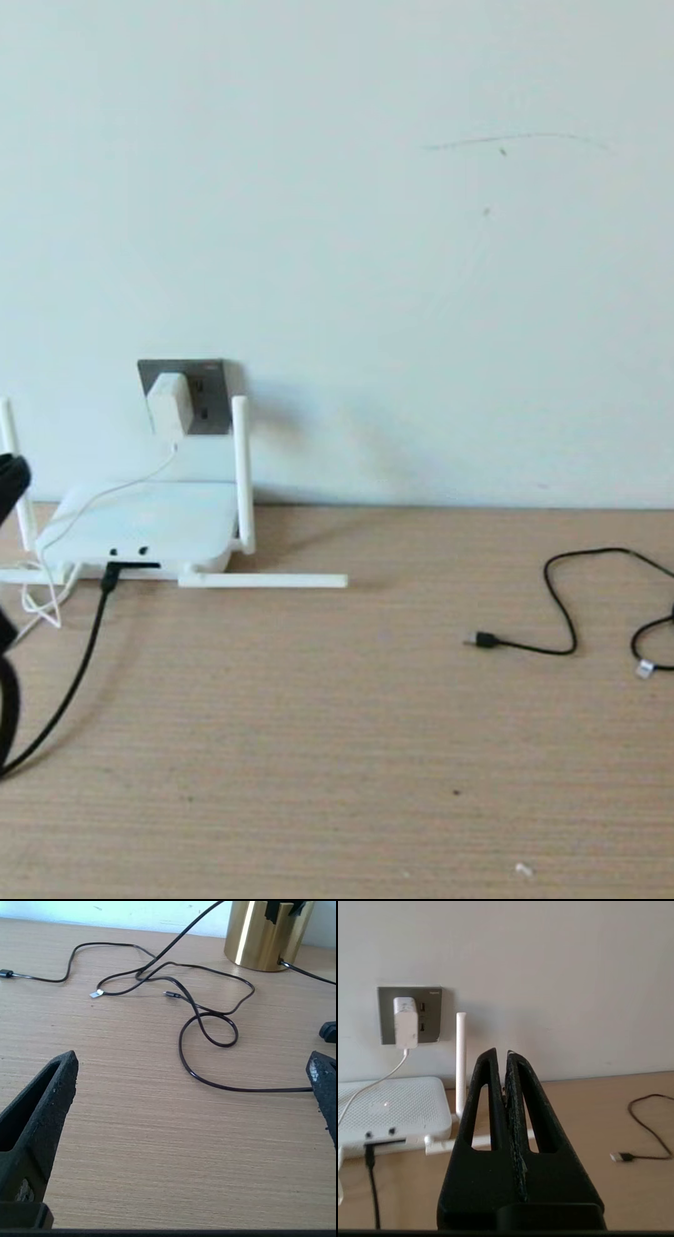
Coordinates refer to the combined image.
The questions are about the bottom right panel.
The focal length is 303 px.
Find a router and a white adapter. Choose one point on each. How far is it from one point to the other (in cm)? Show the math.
Router: at (381, 1108), depth ≈ 44.3 cm
White adapter: at (406, 1022), depth ≈ 42.6 cm
Gap across the image ≈ 12.9 cm
Depth gap = 44.3 - 42.6 = 1.7 cm
Distance = √(gap across the image² + depth gap²) = √(12.9² + 1.7²) = 13.0 cm
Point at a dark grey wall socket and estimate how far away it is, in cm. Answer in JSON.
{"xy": [433, 1001], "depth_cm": 45.9}
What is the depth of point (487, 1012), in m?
0.50
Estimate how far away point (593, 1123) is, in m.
0.53
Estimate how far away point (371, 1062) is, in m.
0.50
